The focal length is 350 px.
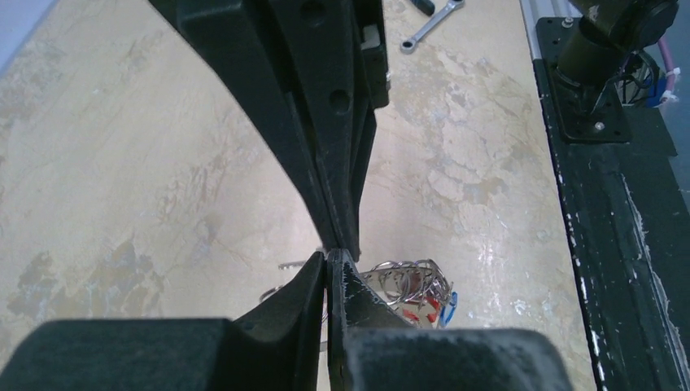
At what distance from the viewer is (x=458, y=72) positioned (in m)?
0.439

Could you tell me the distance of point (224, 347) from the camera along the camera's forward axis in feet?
0.107

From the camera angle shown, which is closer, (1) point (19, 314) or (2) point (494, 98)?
(1) point (19, 314)

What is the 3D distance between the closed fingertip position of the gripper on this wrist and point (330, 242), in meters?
0.011

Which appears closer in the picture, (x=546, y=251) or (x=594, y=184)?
(x=546, y=251)

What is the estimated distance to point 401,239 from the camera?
342mm

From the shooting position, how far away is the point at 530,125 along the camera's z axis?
1.302 ft

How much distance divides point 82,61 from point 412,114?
1.503ft

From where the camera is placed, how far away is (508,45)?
1.503 ft

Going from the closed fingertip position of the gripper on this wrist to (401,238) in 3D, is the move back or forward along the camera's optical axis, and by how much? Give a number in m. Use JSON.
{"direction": "forward", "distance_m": 0.194}

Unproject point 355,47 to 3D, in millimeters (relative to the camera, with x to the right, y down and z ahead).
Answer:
(2, -58, 133)

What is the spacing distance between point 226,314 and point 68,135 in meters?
0.310

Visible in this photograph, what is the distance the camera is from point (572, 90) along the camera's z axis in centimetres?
40.0

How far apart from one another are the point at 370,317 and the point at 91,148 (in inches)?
18.05

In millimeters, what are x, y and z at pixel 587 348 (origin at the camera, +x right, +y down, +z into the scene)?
(200, 126, 291)

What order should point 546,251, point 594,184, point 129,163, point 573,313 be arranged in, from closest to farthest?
point 573,313
point 546,251
point 594,184
point 129,163

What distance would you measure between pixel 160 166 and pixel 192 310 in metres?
0.172

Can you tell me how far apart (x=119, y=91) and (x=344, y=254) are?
0.458 m

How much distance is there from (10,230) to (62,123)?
142 millimetres

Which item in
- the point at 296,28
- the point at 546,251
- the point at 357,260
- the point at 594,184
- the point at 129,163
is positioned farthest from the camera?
the point at 129,163

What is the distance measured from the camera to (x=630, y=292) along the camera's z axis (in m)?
0.306

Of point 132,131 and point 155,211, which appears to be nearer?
point 155,211

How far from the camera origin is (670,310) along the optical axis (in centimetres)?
29.5

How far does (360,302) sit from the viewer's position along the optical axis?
0.297 feet

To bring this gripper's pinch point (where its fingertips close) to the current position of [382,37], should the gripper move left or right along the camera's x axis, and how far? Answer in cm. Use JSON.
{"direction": "right", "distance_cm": 2.1}

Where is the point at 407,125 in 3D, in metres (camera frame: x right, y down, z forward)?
(0.066, -0.085, 0.405)

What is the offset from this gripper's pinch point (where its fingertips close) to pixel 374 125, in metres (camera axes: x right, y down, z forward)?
(0.021, -0.063, 0.037)
